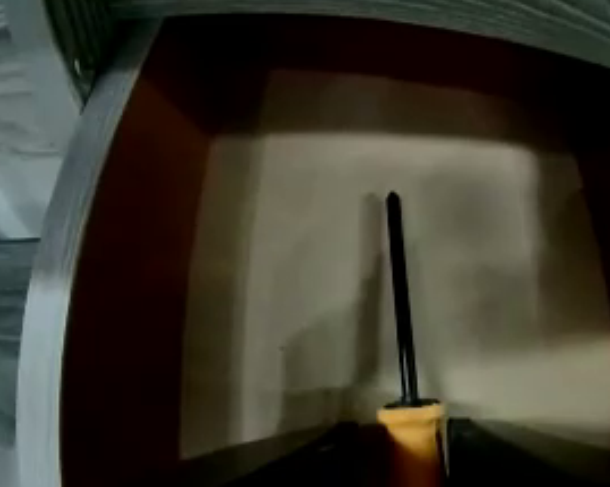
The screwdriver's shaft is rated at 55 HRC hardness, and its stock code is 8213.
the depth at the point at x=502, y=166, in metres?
0.132 m
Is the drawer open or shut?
Open
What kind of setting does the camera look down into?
It looks down into a drawer with a pale bottom and dark reddish-brown inner sides.
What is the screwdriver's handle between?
The gripper's dark jaws
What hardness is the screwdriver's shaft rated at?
55 HRC
